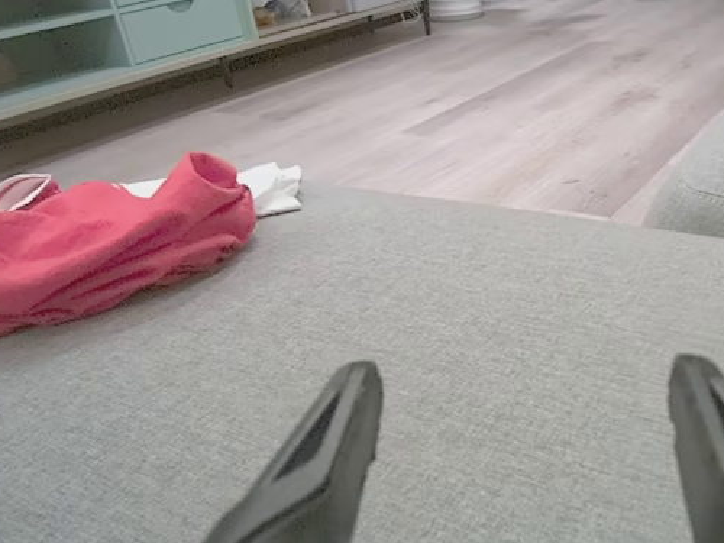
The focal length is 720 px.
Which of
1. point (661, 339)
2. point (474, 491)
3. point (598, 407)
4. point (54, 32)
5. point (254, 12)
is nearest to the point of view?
point (474, 491)

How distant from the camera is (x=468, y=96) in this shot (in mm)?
2146

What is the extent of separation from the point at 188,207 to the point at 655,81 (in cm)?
197.6

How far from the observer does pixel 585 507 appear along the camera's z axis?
0.669 ft

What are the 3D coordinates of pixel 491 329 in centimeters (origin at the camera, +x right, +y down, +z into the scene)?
(5.6, 2.5, 30.5)

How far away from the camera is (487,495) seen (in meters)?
0.22

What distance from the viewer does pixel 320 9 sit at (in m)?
2.84

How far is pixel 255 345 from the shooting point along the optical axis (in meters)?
0.33

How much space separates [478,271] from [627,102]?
175.3 cm

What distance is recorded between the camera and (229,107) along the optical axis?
239.3 centimetres

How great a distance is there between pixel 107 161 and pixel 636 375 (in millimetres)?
1952

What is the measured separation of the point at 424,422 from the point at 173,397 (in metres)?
0.11

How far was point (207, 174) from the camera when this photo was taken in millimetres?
428

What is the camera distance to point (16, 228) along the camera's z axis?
0.46 m

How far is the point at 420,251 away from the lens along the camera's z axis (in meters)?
0.40

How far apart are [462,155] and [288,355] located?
144.1cm

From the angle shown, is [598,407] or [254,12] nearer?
[598,407]

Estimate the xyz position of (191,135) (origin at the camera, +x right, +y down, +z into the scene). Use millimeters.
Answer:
(-459, -375, 2168)

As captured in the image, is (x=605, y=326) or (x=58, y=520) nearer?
(x=58, y=520)

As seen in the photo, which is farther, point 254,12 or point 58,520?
point 254,12

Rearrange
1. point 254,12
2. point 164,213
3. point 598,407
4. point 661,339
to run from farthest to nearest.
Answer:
point 254,12 > point 164,213 > point 661,339 > point 598,407

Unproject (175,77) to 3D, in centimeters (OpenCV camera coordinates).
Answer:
(-62.0, -66.3, 270.0)

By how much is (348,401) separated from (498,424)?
6.25 inches
